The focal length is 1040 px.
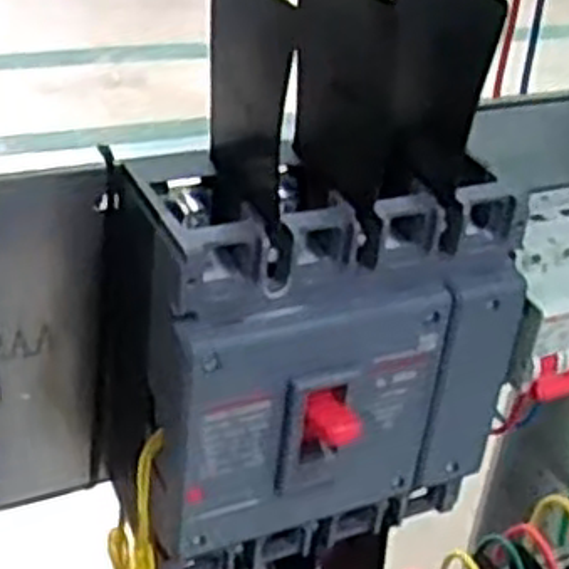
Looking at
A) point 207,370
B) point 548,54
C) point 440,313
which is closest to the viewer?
point 207,370

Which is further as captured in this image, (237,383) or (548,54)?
(548,54)

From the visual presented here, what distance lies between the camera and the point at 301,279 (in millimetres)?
364

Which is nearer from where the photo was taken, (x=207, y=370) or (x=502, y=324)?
(x=207, y=370)

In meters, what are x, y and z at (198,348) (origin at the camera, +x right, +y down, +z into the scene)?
(-0.029, 0.021, 0.352)

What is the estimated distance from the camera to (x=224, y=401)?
0.362 metres

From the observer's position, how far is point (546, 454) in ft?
2.851

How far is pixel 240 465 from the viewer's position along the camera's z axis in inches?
15.12

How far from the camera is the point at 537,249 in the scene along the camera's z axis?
440mm

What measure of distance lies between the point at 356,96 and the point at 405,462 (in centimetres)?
15.2

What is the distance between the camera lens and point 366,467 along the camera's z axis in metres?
0.414

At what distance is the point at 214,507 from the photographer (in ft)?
1.278

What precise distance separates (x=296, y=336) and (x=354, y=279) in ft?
0.097

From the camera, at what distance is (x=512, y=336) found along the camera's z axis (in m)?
0.416

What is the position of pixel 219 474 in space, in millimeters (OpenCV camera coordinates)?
(-24, 68, 381)

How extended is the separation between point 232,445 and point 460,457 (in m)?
0.117

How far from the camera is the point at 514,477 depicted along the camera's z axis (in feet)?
2.940

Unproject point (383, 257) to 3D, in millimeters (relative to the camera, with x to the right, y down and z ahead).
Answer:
(36, -10, 376)

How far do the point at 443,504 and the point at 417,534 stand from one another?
1.692 feet

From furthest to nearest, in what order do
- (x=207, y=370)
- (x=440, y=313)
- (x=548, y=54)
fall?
1. (x=548, y=54)
2. (x=440, y=313)
3. (x=207, y=370)

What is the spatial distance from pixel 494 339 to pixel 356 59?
0.127 m

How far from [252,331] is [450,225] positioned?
0.084m

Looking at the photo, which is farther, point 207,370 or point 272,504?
point 272,504
